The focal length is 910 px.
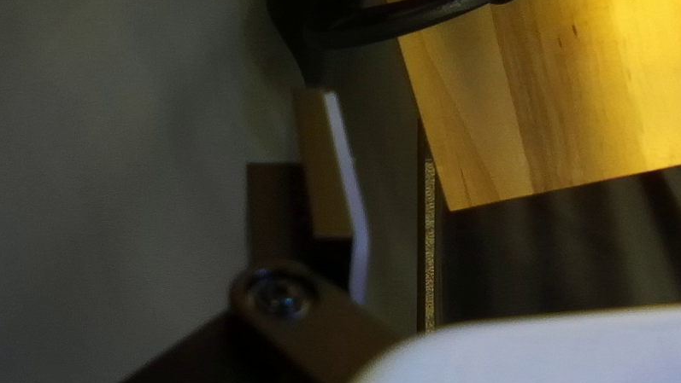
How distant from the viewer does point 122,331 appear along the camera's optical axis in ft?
1.163

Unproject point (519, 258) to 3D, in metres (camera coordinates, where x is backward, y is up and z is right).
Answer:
(-0.541, -0.036, 0.099)

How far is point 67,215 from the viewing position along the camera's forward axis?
1.107 ft

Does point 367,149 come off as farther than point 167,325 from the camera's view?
Yes

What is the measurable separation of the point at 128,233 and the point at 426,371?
303mm

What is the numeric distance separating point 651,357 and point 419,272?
476mm

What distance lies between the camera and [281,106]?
50.3cm

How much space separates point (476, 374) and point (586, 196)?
0.497 metres

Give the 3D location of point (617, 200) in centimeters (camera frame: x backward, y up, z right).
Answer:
(-55.4, -0.4, 15.6)

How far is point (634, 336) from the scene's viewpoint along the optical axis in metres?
0.083

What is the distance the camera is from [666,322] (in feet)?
0.280

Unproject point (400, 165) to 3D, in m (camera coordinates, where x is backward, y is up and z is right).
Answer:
(-0.545, 0.016, 0.033)

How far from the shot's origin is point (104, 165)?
36.1cm

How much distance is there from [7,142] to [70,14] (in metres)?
0.070

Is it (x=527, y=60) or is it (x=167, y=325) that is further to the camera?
(x=527, y=60)

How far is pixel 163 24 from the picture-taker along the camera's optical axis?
1.357 ft

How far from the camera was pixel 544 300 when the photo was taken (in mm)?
518

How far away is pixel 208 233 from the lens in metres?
0.420

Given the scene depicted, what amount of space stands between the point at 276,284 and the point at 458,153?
1.470 ft

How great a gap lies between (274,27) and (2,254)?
0.247 meters
